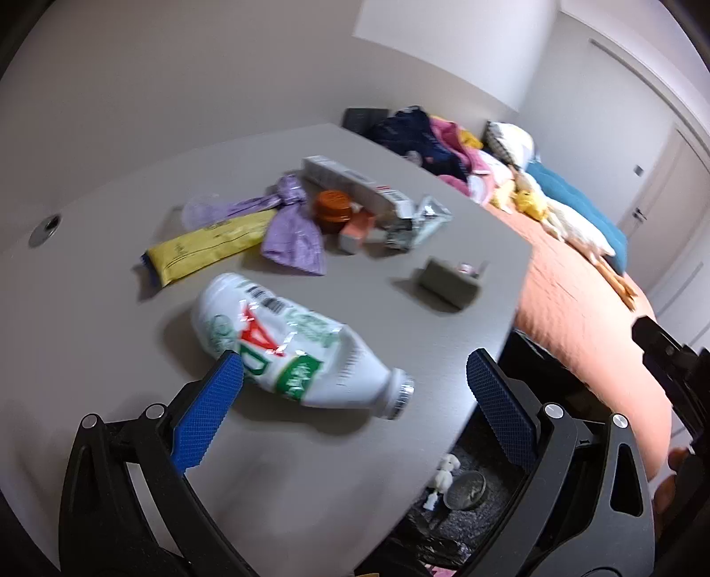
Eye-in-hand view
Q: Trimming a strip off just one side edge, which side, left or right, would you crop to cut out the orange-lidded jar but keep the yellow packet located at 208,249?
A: right
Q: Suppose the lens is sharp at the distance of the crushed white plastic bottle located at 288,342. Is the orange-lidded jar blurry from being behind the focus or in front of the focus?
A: behind the focus
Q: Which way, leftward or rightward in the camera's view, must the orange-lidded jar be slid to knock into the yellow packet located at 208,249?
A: leftward
